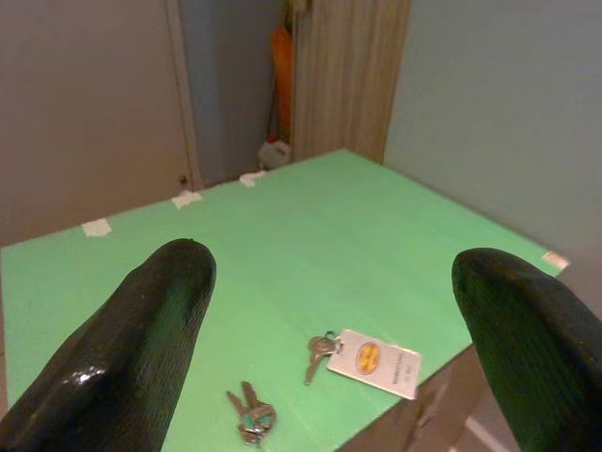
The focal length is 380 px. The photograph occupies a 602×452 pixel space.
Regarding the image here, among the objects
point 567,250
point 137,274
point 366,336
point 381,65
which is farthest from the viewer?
point 381,65

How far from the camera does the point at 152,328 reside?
0.064m

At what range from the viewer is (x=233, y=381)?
343mm

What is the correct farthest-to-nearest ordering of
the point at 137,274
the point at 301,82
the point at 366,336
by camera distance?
the point at 301,82
the point at 366,336
the point at 137,274

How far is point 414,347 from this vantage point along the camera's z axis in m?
0.378

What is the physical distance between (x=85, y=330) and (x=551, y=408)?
3.15 inches

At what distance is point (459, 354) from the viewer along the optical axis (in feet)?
1.242

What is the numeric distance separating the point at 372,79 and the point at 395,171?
258mm

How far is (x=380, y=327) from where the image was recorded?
40.0 cm

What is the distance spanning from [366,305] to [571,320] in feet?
1.213

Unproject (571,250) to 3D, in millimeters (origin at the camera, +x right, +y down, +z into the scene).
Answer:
(361, 31, 507)

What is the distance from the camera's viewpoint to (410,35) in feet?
2.079

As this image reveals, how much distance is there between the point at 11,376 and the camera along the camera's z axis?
34.7cm

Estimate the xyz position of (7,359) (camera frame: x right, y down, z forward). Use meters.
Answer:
(-0.284, 0.127, 0.363)

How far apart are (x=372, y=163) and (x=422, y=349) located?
0.467m

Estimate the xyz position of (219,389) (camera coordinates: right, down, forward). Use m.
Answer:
(-0.074, 0.144, 0.336)

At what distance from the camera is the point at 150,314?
0.065 m

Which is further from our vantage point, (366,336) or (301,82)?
(301,82)

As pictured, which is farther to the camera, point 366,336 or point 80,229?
point 80,229

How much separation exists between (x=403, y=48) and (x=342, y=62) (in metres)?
0.286

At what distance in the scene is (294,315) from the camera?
411 mm

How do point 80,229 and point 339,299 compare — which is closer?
point 339,299

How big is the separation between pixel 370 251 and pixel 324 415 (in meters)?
0.239
